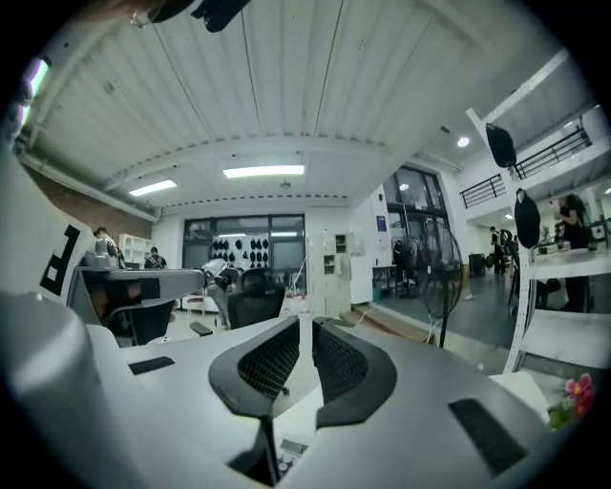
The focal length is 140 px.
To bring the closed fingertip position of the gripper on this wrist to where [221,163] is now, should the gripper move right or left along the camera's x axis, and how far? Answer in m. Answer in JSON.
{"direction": "left", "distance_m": 1.443}

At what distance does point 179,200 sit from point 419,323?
5.58 metres

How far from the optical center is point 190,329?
2.01m

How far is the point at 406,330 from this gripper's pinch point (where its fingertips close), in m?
2.25

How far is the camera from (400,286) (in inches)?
136.07

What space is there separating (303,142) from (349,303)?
10.051ft

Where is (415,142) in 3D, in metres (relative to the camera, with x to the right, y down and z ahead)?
(1.461, -1.392, 1.391)

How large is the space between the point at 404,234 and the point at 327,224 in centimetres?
261.4

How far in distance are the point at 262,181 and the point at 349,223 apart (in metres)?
2.39

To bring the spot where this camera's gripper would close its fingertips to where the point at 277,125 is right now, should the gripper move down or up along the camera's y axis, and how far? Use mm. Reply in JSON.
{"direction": "up", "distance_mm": 1603}

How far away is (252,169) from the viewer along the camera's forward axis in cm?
183.5

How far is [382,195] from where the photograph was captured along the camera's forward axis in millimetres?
3917

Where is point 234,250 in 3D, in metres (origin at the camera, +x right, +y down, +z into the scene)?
(-1.921, 0.100, 3.611)

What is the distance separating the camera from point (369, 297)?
9.509 ft

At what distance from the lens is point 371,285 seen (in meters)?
2.94

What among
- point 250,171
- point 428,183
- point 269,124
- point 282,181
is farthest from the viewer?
point 428,183

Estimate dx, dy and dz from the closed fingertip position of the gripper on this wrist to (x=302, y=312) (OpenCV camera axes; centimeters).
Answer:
(-8.1, 134.8, 279.7)

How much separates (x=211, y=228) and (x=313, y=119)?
12.073ft

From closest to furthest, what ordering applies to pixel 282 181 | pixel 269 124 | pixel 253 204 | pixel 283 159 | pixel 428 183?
1. pixel 269 124
2. pixel 283 159
3. pixel 282 181
4. pixel 253 204
5. pixel 428 183

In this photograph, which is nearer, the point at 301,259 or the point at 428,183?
the point at 301,259

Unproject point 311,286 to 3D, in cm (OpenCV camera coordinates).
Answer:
(11.4, 82.2, 296.0)

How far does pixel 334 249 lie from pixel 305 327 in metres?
1.69

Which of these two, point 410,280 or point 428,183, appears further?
point 428,183

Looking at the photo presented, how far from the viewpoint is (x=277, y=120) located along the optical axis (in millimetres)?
1427

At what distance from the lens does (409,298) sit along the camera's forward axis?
8.850ft

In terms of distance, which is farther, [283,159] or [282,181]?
[282,181]

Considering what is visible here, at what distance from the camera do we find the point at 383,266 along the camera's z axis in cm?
326.6
